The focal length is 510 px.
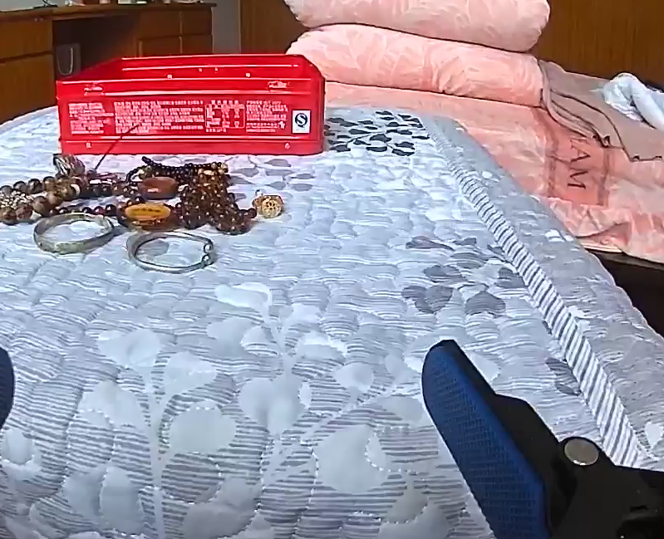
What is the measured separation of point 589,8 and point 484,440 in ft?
12.178

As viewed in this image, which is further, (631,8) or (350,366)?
(631,8)

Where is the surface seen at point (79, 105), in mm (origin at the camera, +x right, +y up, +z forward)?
(-219, 143, 392)

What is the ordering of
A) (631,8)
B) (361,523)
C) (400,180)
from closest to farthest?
(361,523), (400,180), (631,8)

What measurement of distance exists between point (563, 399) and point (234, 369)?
0.124 metres

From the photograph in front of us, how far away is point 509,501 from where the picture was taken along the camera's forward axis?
79 mm

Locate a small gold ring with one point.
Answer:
(271, 203)

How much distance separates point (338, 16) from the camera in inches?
43.11

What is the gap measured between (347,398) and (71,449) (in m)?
0.094

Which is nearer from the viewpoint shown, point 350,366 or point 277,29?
point 350,366

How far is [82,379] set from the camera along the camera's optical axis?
0.535ft

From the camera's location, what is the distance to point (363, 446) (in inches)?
6.15

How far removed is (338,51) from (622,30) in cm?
286.7

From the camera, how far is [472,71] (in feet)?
3.482

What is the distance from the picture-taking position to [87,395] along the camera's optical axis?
158mm

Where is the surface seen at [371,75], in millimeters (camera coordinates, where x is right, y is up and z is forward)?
(104, 438, 1119)

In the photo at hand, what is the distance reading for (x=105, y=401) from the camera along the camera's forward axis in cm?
15.7

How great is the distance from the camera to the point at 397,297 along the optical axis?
0.240 m
